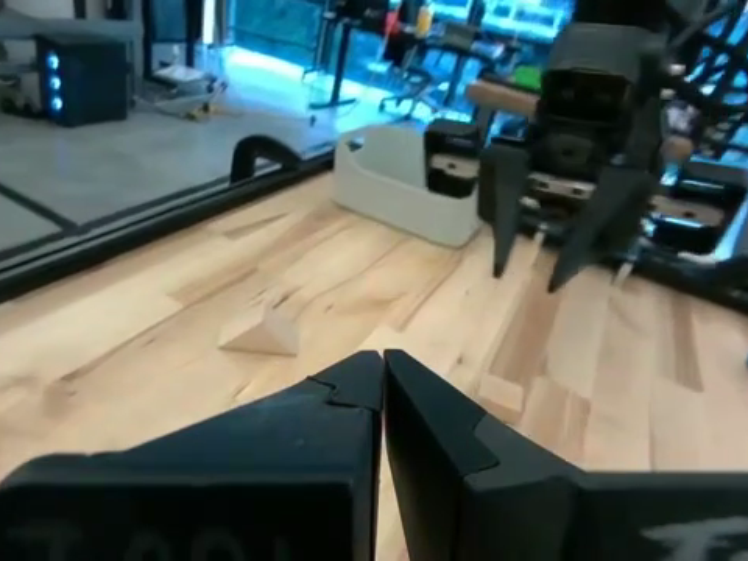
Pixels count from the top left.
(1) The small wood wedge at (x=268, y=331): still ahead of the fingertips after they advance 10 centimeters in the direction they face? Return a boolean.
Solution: true
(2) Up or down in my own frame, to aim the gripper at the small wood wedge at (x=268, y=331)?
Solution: down
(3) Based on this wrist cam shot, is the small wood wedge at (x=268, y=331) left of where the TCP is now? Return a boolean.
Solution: true
